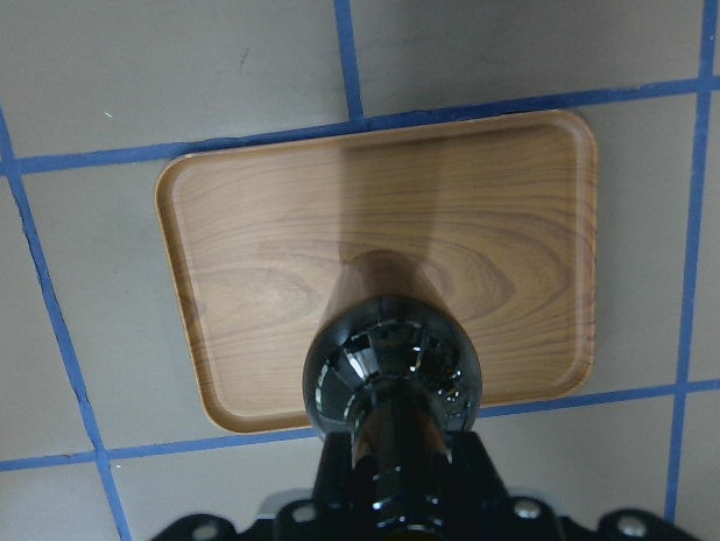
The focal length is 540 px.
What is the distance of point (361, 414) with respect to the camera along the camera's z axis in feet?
0.583

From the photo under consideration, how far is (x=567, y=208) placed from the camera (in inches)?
15.55

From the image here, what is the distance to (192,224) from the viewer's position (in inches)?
15.38

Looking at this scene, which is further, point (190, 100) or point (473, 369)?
point (190, 100)

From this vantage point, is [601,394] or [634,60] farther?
[601,394]

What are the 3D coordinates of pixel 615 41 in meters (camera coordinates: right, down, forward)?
(0.173, -0.155, 0.363)

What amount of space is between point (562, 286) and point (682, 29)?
0.193 meters

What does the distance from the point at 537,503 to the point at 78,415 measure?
42.6 centimetres

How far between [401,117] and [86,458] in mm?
378

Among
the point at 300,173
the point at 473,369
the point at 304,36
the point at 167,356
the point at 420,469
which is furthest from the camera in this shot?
the point at 167,356

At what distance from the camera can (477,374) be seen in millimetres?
210

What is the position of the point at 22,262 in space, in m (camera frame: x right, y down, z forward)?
(-0.250, -0.006, 0.398)

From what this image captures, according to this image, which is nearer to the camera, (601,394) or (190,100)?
(190,100)

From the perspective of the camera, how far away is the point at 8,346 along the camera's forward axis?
41.9 centimetres

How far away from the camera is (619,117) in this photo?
37.8 cm

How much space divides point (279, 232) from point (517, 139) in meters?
0.183

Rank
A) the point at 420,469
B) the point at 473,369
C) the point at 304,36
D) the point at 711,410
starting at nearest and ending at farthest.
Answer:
the point at 420,469, the point at 473,369, the point at 304,36, the point at 711,410

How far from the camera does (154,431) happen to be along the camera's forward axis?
44.7 cm

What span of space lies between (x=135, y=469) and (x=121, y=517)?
2.12 inches

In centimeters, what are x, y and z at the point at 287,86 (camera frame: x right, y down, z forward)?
(-4.9, -12.5, 36.6)

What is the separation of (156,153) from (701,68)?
0.383 meters

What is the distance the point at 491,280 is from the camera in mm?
412

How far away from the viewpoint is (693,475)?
0.478 metres
